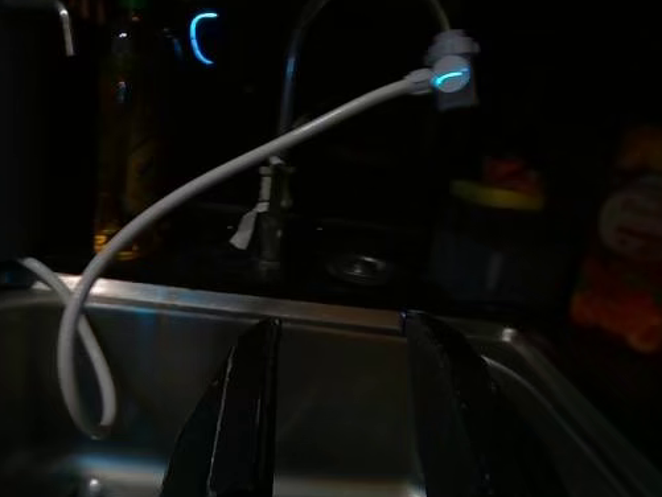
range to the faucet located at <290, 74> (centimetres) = 51
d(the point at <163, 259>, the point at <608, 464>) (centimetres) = 44
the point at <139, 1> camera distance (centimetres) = 50
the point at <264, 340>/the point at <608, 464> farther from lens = point at <608, 464>
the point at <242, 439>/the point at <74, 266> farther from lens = point at <74, 266>
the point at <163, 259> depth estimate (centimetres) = 57
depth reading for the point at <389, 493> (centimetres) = 57
